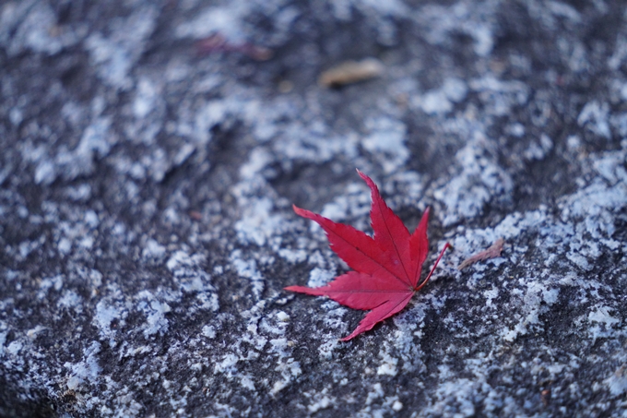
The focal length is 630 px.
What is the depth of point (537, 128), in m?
0.22
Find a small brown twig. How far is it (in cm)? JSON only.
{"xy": [484, 254], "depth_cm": 18.9}
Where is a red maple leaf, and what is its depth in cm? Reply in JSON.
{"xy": [373, 262], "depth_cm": 17.7}
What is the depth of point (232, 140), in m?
0.24
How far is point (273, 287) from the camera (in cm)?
19.4
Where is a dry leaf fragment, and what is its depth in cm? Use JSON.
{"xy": [351, 72], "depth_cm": 26.0}
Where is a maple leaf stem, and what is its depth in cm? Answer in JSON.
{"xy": [432, 268], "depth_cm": 18.3}
